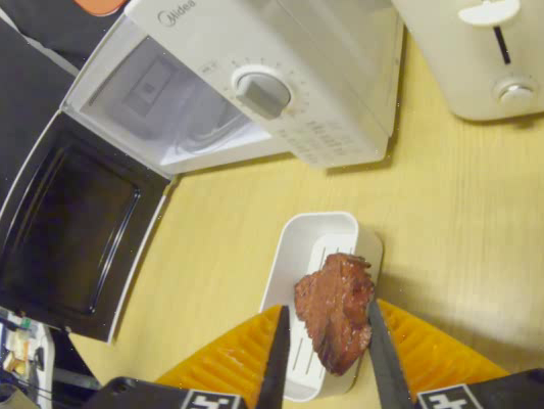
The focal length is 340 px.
Q: Work out which of the surface at [109, 330] and the surface at [340, 287] is closer to the camera.
A) the surface at [340, 287] B) the surface at [109, 330]
A: A) the surface at [340, 287]
Q: How far into the scene is the surface at [423, 379], counting from the camera?
A) 7.9 cm B) 15.5 cm
A: A) 7.9 cm
Q: Using depth, how far is the surface at [340, 287] from the surface at [109, 330]?
A) 95.9 cm B) 49.0 cm
A: B) 49.0 cm
Q: distance the surface at [339, 156] and the surface at [225, 382]
A) 7.2 cm B) 23.5 cm C) 4.0 cm D) 13.0 cm
A: B) 23.5 cm
Q: How far off is the surface at [225, 382] from whoever took this picture?
A) 8.7 cm B) 16.0 cm C) 29.6 cm
A: A) 8.7 cm
Q: The surface at [323, 359] — depth?
A) 6.3 cm B) 58.7 cm C) 13.3 cm D) 28.0 cm
A: C) 13.3 cm
Q: How long would a straight line from the surface at [423, 379] to the surface at [68, 182] be?
A) 12.4 cm B) 25.6 cm C) 108.9 cm D) 52.8 cm
A: D) 52.8 cm
